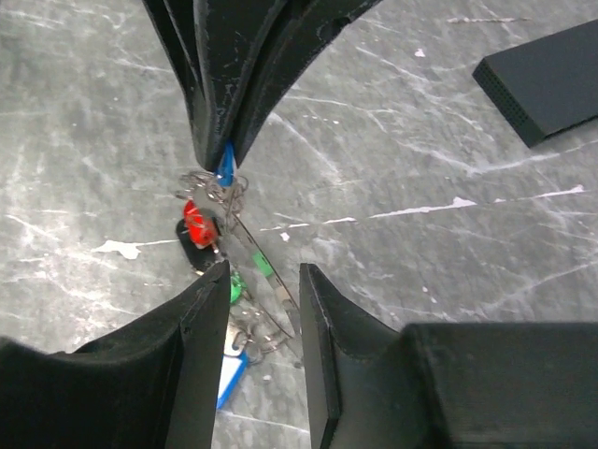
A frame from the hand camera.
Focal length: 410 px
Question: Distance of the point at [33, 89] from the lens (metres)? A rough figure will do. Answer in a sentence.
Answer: The point at [33, 89] sits 0.37 m from the camera.

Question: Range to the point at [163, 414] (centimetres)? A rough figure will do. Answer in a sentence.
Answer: The point at [163, 414] sits 6 cm from the camera.

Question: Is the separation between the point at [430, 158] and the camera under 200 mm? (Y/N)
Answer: N

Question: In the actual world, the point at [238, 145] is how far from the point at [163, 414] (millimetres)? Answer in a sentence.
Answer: The direct distance between the point at [238, 145] and the point at [163, 414] works out to 100 mm.

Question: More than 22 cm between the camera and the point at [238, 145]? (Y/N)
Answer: N

